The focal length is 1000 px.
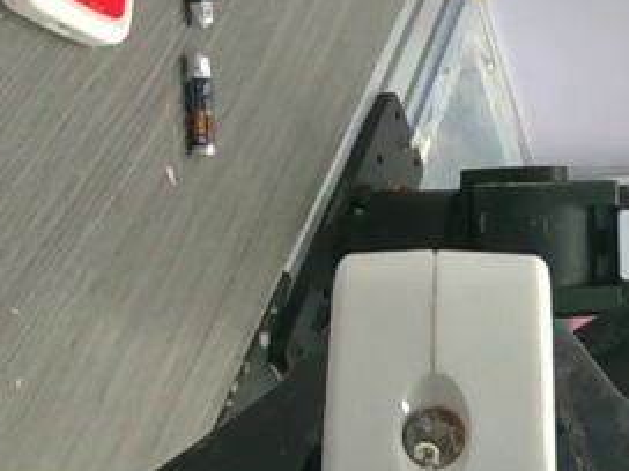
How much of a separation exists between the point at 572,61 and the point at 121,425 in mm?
539

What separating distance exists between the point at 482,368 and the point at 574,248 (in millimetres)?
400

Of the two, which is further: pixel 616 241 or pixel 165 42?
pixel 616 241

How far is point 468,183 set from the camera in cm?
51.2

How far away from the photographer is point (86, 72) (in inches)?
14.85

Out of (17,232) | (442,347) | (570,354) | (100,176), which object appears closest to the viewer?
(442,347)

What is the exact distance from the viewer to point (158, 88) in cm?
41.4

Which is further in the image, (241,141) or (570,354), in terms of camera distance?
(241,141)

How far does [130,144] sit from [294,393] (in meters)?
0.304

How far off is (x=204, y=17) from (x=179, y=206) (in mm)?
81

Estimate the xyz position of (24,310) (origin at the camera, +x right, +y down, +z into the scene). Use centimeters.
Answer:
(-9.4, 2.5, 35.0)

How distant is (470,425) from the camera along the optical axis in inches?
3.34

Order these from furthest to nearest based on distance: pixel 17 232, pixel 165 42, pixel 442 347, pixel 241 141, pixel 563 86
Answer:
pixel 563 86
pixel 241 141
pixel 165 42
pixel 17 232
pixel 442 347

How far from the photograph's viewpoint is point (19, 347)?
1.139ft

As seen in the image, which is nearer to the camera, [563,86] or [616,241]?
[616,241]

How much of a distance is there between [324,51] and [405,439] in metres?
0.472

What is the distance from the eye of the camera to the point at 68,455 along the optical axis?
36.7 cm

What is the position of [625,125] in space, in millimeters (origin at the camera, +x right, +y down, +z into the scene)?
(269, -95, 832)

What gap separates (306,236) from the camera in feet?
1.723

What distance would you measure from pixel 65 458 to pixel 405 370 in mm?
302

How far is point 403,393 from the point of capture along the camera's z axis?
3.42 inches

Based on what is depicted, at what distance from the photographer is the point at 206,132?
0.431 m

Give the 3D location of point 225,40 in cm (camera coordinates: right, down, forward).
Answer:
(-3.8, -8.8, 45.8)
